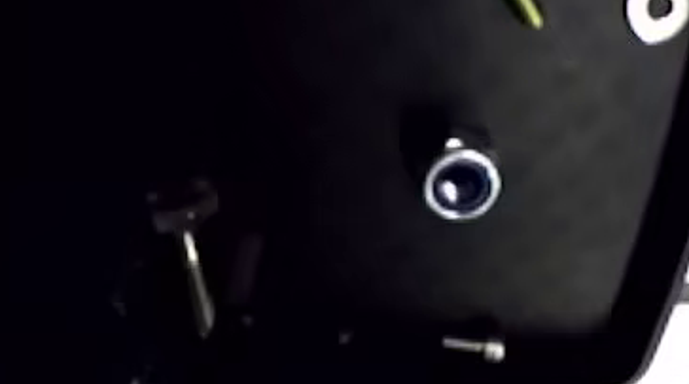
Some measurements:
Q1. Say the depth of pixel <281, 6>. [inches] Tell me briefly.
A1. Estimated at 6 inches.

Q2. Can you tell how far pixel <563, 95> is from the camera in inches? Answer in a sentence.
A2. I'd say 7 inches.

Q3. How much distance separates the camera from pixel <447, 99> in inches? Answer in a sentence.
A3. The camera is 7 inches from pixel <447, 99>.

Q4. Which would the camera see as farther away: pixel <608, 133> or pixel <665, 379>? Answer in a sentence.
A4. My answer is pixel <665, 379>.

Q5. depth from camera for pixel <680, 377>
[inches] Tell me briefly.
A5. Somewhere near 9 inches.

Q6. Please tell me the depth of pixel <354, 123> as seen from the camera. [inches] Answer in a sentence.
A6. It's about 7 inches away.

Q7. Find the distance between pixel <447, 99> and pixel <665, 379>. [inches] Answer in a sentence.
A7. They're about 5 inches apart.

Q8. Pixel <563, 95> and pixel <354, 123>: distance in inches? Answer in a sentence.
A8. It comes to 2 inches.

